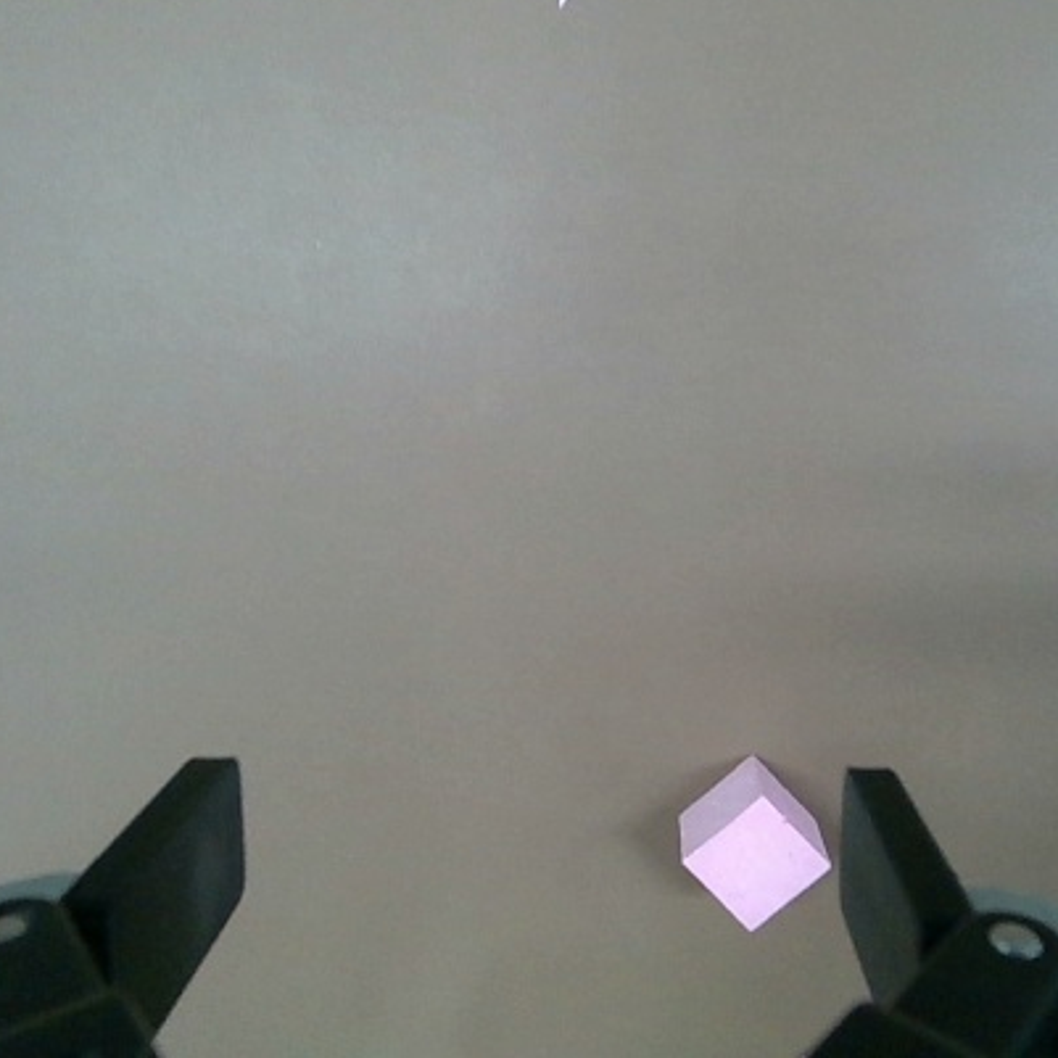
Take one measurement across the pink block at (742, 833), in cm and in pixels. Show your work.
Physical size ≈ 7.7 cm
Edge pixels: (707, 791), (794, 895)
Size in the image = √((794 − 707)² + (895 − 791)²) = 136 px
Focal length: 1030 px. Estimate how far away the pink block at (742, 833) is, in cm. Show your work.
Distance = focal length × physical size / size in the image = 1030 × 7.7 / 136 = 58.3 cm
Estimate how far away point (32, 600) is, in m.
0.658
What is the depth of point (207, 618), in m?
0.654
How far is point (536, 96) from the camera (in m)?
0.611
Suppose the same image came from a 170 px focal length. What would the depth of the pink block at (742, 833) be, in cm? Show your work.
Distance = focal length × physical size / size in the image = 170 × 7.7 / 136 = 9.6 cm
